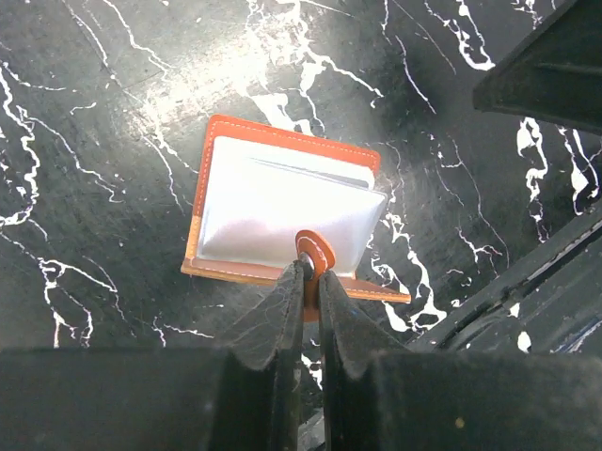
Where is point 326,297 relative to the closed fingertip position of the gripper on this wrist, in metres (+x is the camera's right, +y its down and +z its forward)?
(0.004, 0.001, -0.038)

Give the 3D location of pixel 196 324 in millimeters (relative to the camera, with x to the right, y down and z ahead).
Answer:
(-61, 58, 241)

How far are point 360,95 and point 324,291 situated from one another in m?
0.171

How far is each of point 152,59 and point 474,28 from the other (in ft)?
0.678

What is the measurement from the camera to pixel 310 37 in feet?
0.792

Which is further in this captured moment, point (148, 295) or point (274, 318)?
point (148, 295)

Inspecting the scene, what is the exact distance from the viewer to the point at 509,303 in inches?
11.92

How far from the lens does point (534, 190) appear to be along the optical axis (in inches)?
11.62

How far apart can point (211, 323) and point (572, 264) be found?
28.1cm

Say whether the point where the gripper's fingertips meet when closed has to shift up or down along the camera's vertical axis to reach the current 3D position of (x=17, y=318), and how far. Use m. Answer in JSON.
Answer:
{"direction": "down", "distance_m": 0.030}

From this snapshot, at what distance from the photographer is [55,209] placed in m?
0.216

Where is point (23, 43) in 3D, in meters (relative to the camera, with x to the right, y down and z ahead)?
(-0.137, -0.090, 0.206)

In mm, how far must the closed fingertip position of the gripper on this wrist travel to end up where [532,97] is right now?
120

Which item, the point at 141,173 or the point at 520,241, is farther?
the point at 520,241

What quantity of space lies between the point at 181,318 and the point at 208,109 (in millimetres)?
121

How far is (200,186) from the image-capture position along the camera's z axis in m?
0.229

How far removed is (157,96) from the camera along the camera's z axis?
0.733 ft

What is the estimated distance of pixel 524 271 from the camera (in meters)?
0.302

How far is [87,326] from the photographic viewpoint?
226mm

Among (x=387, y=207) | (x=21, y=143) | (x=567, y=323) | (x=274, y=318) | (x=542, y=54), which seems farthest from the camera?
(x=567, y=323)

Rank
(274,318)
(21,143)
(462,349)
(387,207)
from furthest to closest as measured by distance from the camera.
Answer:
(462,349) → (387,207) → (21,143) → (274,318)

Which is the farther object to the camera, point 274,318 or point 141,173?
point 141,173

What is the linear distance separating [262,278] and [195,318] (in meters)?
0.055

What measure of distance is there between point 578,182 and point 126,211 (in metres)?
0.322

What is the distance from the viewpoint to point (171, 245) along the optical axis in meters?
0.233

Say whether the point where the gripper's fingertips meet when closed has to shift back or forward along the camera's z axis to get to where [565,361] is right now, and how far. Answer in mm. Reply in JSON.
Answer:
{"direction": "back", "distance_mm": 117}

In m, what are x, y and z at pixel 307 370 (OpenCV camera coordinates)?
(0.004, 0.095, 0.266)
